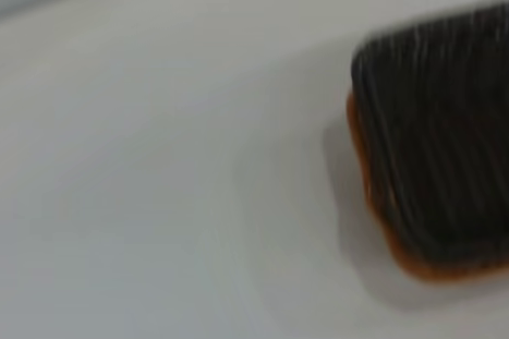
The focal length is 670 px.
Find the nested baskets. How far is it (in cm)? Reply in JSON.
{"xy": [456, 141], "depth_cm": 60.0}
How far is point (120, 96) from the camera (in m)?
0.699
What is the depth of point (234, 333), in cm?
61.1
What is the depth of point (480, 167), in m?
0.590
